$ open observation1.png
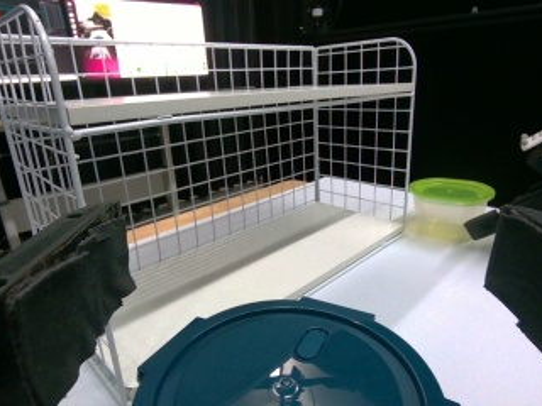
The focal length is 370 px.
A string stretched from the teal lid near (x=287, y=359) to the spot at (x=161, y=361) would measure 6.7 centimeters.
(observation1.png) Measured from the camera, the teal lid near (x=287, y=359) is 19.6 centimeters away.
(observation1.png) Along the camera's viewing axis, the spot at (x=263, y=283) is 37.5 centimeters out.
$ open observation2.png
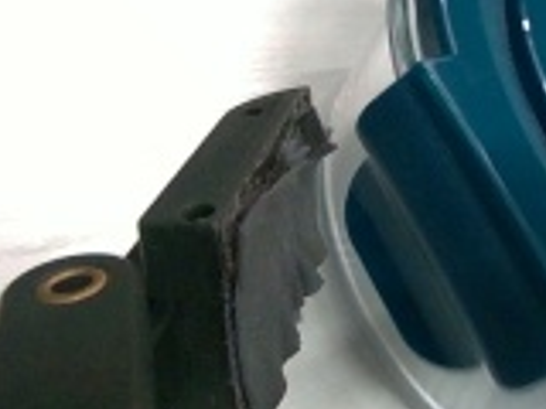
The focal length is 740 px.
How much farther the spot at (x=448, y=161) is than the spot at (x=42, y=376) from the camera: 2.7 centimeters.
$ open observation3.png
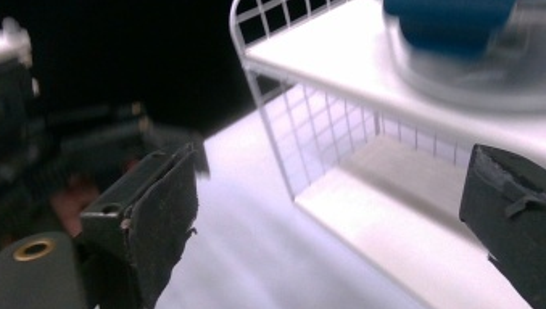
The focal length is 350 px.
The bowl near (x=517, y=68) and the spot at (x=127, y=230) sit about 19.6 centimeters from each other.
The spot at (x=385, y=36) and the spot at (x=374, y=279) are 21.6 centimeters apart.
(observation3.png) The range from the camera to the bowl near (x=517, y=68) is 17.3 centimeters.
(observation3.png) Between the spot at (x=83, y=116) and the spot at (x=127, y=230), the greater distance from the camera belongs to the spot at (x=83, y=116).
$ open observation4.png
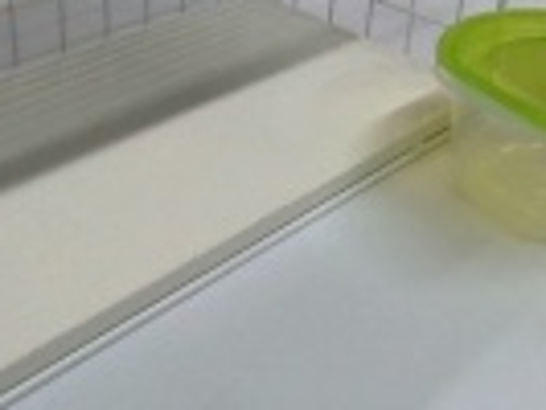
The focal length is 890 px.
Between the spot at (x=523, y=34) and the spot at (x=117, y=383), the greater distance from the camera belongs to the spot at (x=523, y=34).
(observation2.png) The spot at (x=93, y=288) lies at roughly 7.5 centimeters from the camera.
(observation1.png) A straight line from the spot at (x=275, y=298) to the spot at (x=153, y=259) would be 16.5 centimeters long.
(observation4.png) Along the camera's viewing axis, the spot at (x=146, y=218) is 32.3 centimeters out.
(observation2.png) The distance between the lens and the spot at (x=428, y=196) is 9.5 centimeters.
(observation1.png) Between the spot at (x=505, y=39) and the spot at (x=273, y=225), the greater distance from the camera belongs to the spot at (x=505, y=39).
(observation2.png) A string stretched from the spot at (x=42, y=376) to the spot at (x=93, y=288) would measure 1.1 centimeters.
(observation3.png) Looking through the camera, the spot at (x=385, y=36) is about 25.2 centimeters away.
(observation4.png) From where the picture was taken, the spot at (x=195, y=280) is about 31.0 centimeters away.
